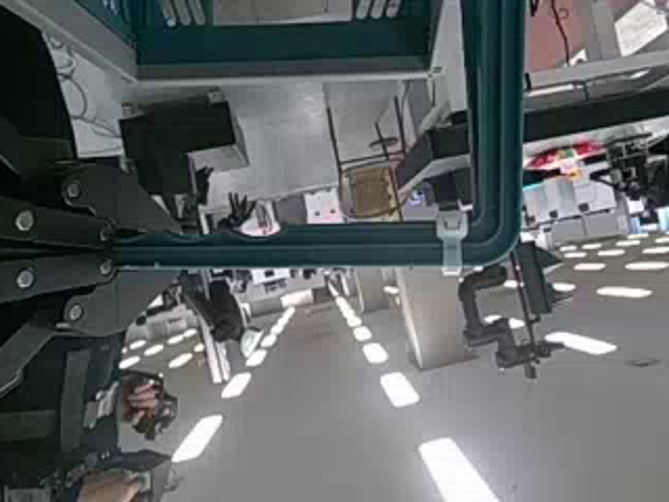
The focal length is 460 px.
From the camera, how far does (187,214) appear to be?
2561mm

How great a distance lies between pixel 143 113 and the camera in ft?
8.319

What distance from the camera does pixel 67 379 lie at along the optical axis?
3.163 feet

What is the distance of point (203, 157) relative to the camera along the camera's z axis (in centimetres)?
260.7

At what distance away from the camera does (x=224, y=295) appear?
8.087ft

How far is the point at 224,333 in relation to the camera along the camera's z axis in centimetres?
246.0

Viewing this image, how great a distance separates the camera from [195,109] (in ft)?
8.224

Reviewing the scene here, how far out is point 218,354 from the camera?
260.5 cm

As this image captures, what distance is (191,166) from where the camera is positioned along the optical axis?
2530 millimetres

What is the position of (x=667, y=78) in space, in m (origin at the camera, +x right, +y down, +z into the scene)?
(1.270, -0.660, 1.636)
